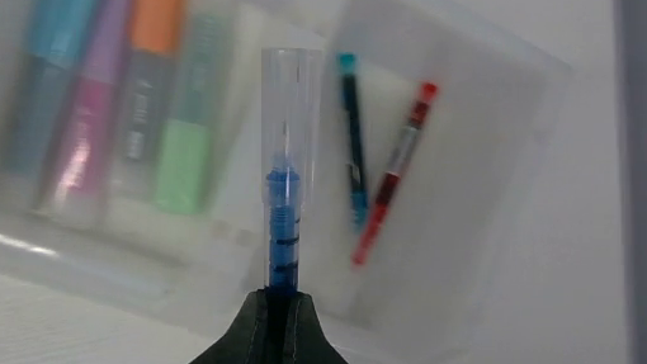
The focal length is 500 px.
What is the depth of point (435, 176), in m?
0.300
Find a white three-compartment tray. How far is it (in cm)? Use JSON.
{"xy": [468, 245], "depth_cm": 31.3}
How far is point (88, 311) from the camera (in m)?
0.264
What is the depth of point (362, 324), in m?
0.301
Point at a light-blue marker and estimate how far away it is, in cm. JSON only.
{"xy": [55, 55], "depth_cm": 22.4}
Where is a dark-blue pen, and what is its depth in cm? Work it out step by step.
Location: (354, 130)
Endpoints: (345, 52), (361, 230)
Size in pixels = √((361 − 345)² + (230 − 52)²) = 179 px
Real size ≈ 10.0 cm
Depth = focal length × real size ÷ size in pixels = 500 × 10.0 ÷ 179 = 27.9 cm
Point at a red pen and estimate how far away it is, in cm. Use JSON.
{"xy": [393, 176], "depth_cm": 29.1}
